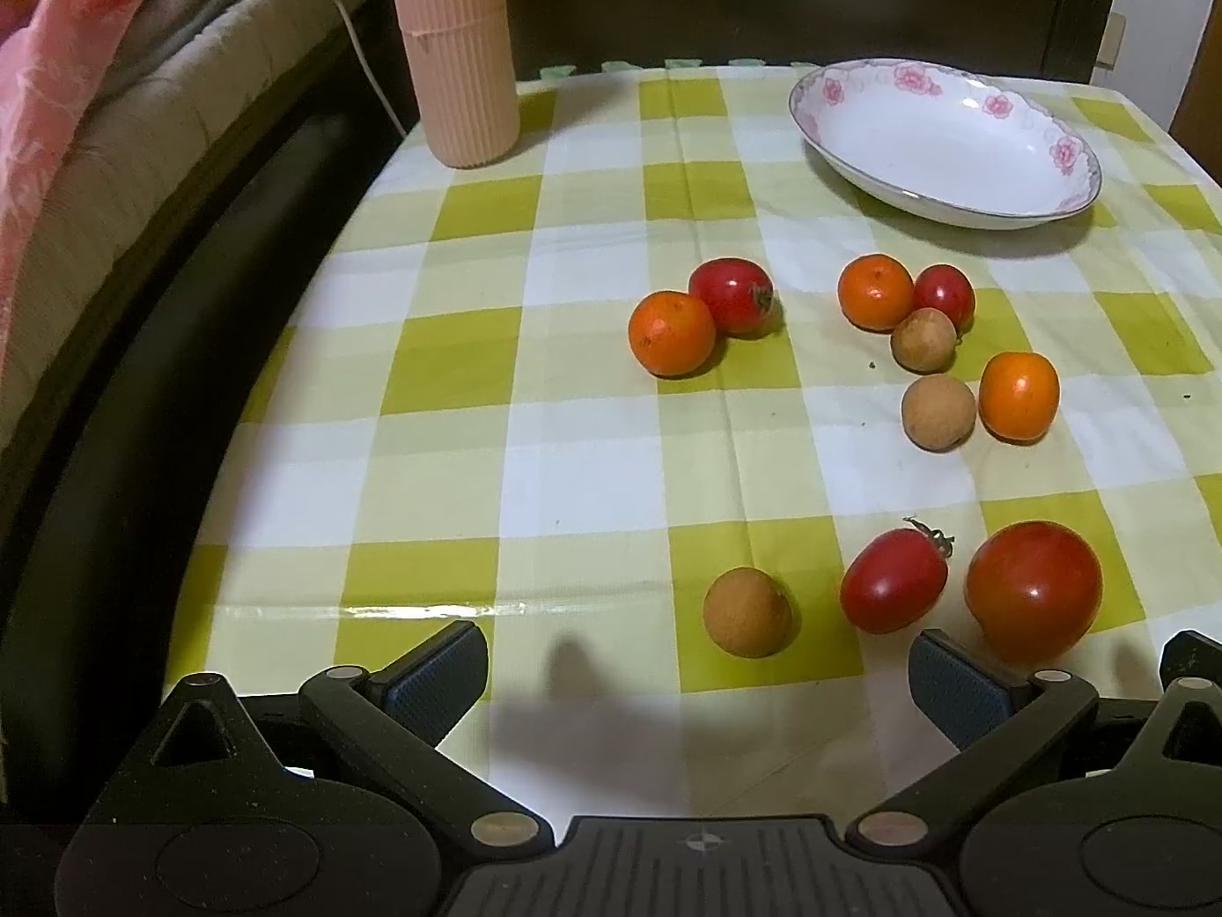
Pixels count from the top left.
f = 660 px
(1) Which direction word would guide someone correctly about where the oval red tomato near <892, 580> is relative to the orange near <672, 333>, right or left?
Solution: Right.
(2) If the robot kept only the right half of the image, would the empty white flowered plate near <947, 141> still be visible?
Solution: Yes.
(3) If a cover slid in from the right edge of the image, would the orange near <672, 333> be hidden before or after the oval red tomato near <892, 580>?
Solution: After.
(4) A vertical line starts at the photo's centre and slides sideways. To reach a side edge without ever crossing the large tomato near <1033, 590>, which way should it slide, left or right?
Solution: Left.
(5) If the arm picks up objects in order from the left of the image to the right, which does it grab first, the large tomato near <1033, 590> or the brown longan?
Solution: The brown longan.
